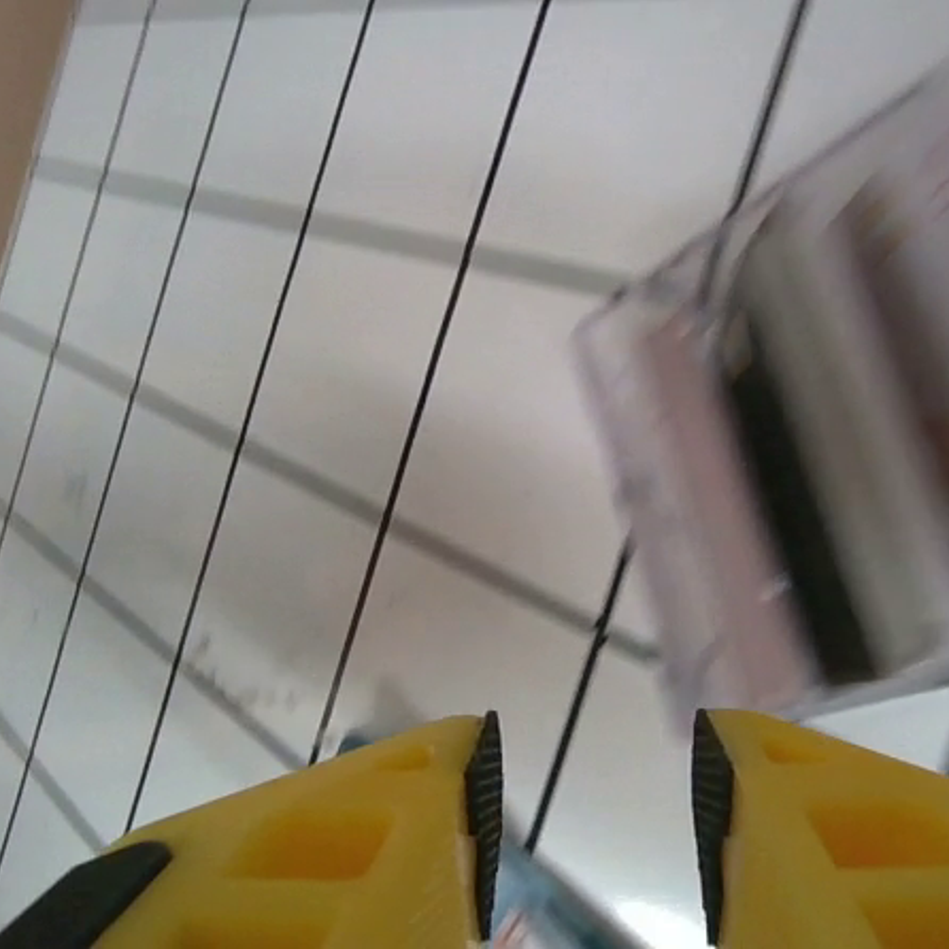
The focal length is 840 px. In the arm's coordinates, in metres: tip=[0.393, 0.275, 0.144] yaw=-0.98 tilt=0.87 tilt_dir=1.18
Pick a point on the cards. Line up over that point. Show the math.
Cards: at (877, 460)
Going straight down, the gripper lands at: (828, 707)
Error right in the image ≈ 0.015 m
Error up in the image ≈ 0.044 m
Image right, in the arm's axes = (cos(yaw), sin(yaw)) = (cos(-0.98), sin(-0.98)) = (0.557, -0.830)
Image up, in the arm's axes = (-sin(yaw), cos(yaw)) = (0.830, 0.557)
Move = error right × image right + error up × image up = 0.015 × (0.557, -0.830) + 0.044 × (0.830, 0.557) = (0.045, 0.012) m
Goal = tip + move = (0.393, 0.275) + (0.045, 0.012) = (0.438, 0.287) m
Length of the move = √(0.045² + 0.012²) = 0.047 m
Lined up before the move (within 0.02 m)? 0.047 ≥ 0.02, so no
